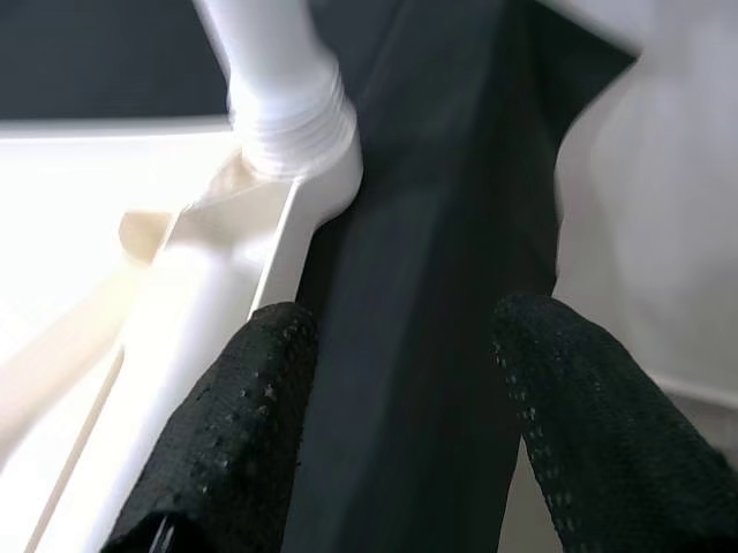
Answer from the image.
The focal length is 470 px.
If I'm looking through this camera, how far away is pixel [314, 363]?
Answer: Around 9.8 centimeters
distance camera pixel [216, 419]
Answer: Around 6.3 centimeters
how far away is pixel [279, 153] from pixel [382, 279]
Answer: Around 6.6 centimeters
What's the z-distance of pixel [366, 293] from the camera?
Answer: Around 19.7 centimeters
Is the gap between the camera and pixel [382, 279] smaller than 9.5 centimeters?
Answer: No
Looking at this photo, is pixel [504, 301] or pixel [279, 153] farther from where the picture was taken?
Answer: Pixel [279, 153]
